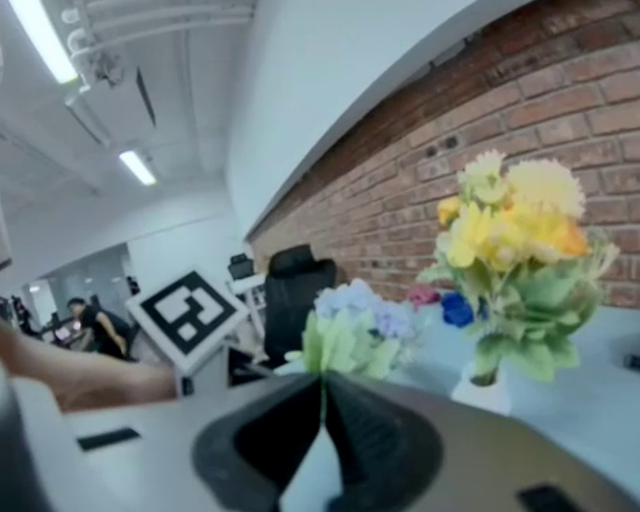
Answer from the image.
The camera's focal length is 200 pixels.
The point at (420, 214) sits 644 mm from the camera.
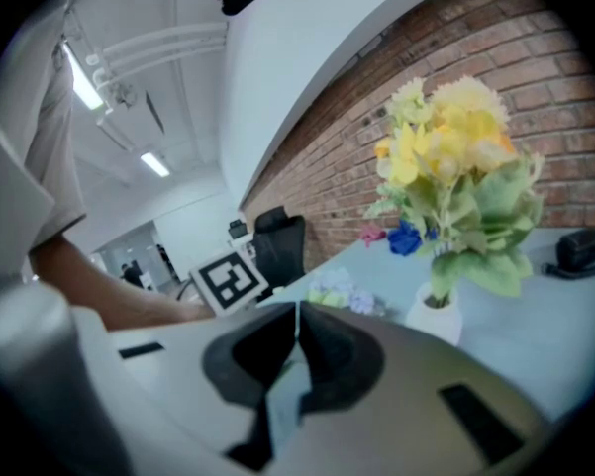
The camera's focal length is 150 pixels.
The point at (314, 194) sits 946 mm from the camera.
